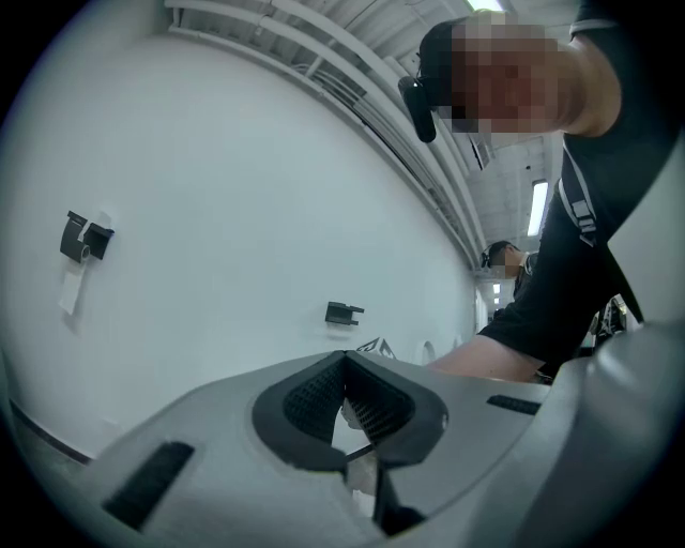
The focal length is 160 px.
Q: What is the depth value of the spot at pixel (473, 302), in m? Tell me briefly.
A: Depth: 3.42 m.
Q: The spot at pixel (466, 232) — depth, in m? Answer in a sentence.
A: I'd estimate 2.15 m.
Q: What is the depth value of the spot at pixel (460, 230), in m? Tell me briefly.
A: Maybe 2.19 m.
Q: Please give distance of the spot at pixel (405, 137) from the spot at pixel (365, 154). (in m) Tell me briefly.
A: Approximately 0.45 m.
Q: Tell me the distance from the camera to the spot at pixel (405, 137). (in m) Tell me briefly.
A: Depth: 1.15 m.
